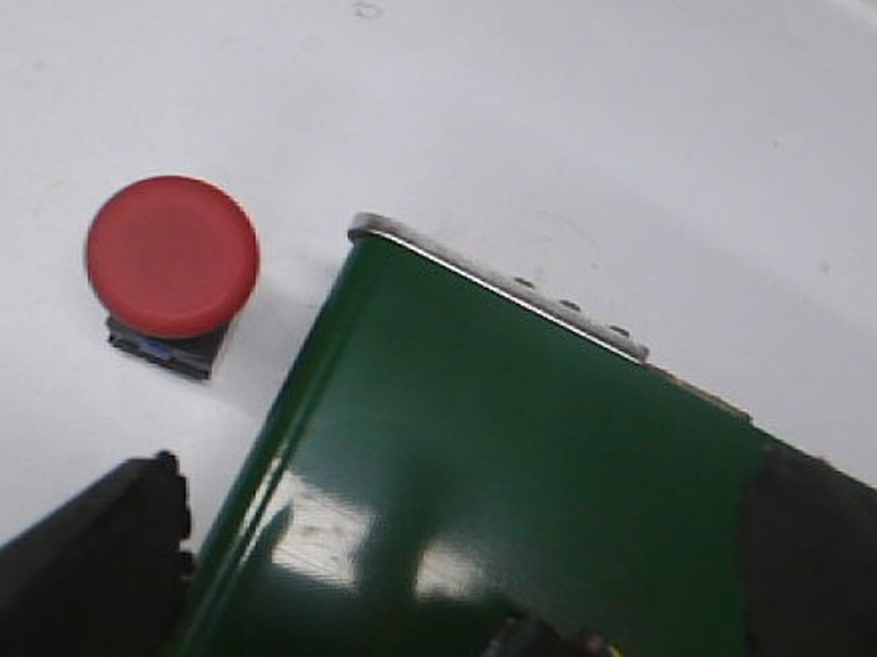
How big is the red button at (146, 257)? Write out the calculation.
True span ≈ 3.8 cm
Edges: (86, 257), (258, 257)
Span in pixels = 258 − 86 = 172 px
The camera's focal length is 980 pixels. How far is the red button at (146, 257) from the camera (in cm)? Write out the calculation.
Depth = focal length × true span ÷ span in pixels = 980 × 3.8 ÷ 172 = 21.7 cm
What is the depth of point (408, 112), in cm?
32.7
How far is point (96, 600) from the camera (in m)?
0.093
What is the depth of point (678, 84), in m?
0.354
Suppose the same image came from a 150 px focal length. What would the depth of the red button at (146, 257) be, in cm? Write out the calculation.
Depth = focal length × true span ÷ span in pixels = 150 × 3.8 ÷ 172 = 3.3 cm
